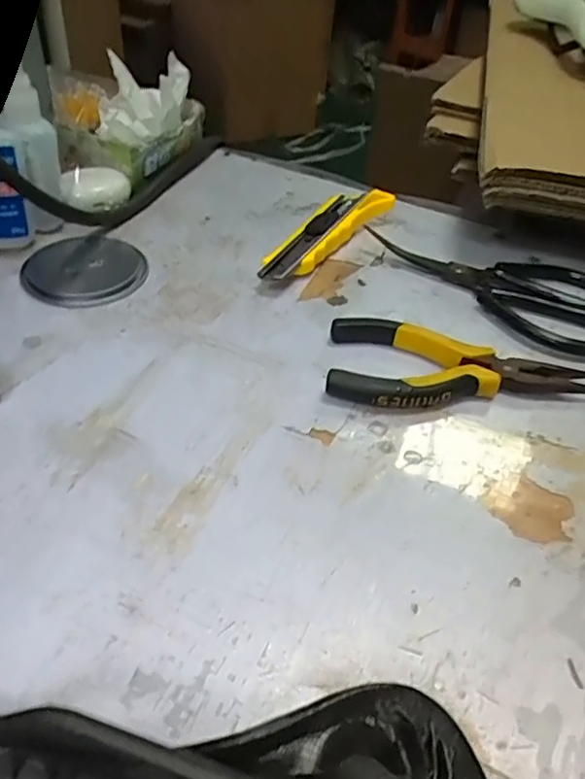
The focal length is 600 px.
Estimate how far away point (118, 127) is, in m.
0.452
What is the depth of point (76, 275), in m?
0.402
